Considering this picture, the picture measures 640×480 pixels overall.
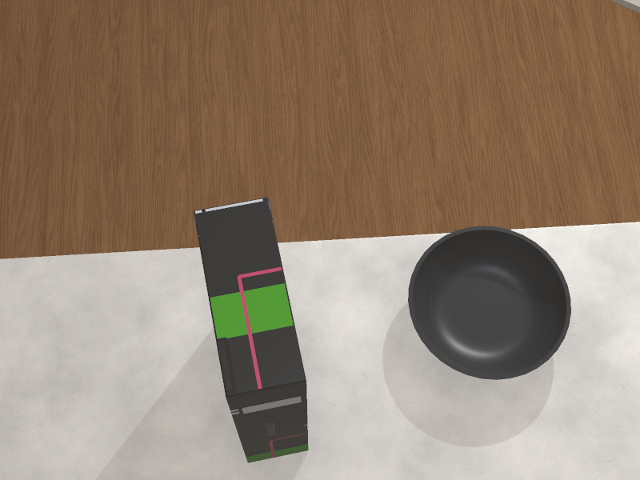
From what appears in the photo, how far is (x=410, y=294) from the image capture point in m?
0.668

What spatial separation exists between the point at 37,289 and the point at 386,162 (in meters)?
1.040

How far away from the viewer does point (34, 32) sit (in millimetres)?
1771

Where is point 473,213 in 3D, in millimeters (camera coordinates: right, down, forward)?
(255, -45, 1635)

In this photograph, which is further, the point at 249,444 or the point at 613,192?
the point at 613,192

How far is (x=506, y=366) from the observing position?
66.0 centimetres

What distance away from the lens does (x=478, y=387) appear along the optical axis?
2.192 ft

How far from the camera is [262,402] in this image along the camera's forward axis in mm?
509

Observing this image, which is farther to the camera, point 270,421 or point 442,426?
point 442,426

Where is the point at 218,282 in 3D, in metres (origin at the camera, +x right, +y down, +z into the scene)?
(-0.052, 0.022, 0.508)

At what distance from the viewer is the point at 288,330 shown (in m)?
0.498

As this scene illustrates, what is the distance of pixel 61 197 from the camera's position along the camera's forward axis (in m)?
1.642

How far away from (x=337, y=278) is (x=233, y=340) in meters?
0.212

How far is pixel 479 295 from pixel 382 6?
120.1 centimetres

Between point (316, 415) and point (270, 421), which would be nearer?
point (270, 421)

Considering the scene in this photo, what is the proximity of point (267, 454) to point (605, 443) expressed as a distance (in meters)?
0.225

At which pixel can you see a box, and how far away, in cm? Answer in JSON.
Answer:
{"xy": [254, 328], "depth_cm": 49.8}

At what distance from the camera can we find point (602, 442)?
65.4 cm
